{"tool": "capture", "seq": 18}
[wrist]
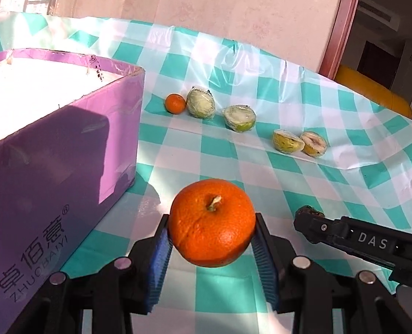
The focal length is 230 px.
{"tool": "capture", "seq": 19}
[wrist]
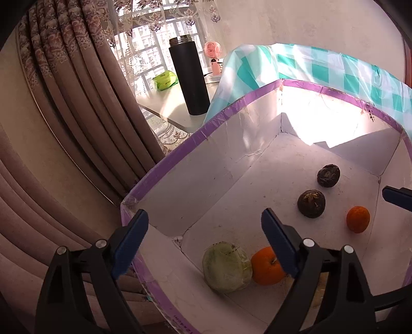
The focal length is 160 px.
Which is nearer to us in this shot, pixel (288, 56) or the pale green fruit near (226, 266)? The pale green fruit near (226, 266).
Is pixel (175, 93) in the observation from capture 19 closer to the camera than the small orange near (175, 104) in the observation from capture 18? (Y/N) N.
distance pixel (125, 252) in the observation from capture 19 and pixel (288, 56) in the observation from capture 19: About 21.8 inches.
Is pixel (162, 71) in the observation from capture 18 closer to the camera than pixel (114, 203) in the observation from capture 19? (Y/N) Y.
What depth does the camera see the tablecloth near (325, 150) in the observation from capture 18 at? About 16.1 inches.
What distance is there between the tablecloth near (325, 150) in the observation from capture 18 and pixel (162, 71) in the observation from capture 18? About 14.8 inches.
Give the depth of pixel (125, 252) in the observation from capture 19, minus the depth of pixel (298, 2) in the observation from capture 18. -23.1 inches.
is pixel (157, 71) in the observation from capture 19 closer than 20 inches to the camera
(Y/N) N.
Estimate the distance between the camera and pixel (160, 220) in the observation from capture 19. About 6.5 inches.
